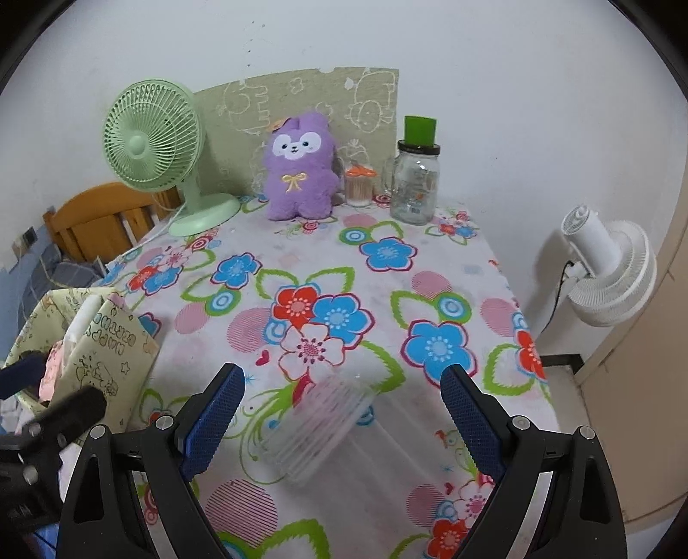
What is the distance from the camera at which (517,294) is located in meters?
0.707

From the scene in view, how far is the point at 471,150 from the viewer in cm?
46.6

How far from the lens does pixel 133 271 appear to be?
386mm

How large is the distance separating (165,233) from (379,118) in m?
0.519

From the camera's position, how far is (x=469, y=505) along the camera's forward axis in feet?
0.462

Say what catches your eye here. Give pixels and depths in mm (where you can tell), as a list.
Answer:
- pale yellow fabric box [108,344]
- white fan [611,275]
- small toothpick holder [359,187]: 485 mm
- purple plush toy [301,168]: 429 mm

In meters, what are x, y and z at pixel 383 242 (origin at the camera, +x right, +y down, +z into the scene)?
(0.066, -0.082, 0.408)

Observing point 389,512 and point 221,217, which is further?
point 221,217

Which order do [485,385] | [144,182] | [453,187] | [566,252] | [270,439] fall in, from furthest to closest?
[566,252] → [453,187] → [144,182] → [485,385] → [270,439]

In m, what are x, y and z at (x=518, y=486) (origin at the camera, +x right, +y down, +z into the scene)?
(0.044, 0.048, 0.041)

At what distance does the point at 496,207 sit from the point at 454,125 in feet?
0.747

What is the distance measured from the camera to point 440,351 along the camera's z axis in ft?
0.843

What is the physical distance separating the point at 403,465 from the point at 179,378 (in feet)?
0.766

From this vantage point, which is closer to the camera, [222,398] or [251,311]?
[222,398]

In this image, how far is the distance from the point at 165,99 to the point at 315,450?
1.664 ft

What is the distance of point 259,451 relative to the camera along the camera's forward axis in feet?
0.611

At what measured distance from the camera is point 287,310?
0.306 meters

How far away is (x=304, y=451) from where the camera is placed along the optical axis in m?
0.188
